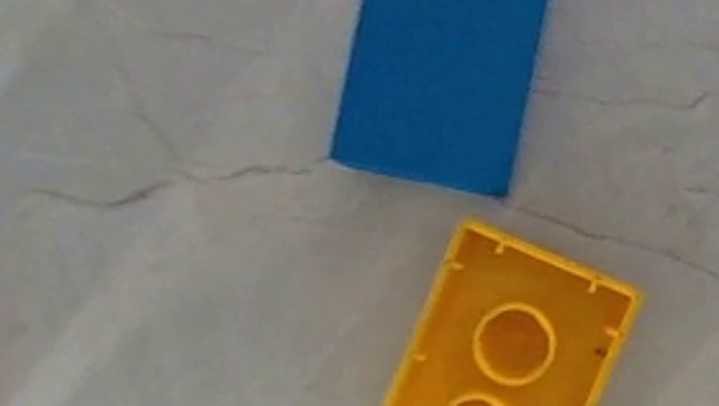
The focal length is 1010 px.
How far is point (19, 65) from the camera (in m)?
0.196
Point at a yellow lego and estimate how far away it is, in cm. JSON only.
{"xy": [522, 327], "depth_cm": 16.5}
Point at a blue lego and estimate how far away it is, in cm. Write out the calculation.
Pixel: (448, 37)
Edges: (356, 40), (531, 77)
Size in the image = √((531 - 356)² + (77 - 40)²) = 179 px
Physical size ≈ 3.1 cm
Depth = focal length · physical size / size in the image = 1010 · 3.1 / 179 = 17.5 cm
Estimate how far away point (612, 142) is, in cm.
18.3
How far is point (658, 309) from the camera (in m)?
0.182
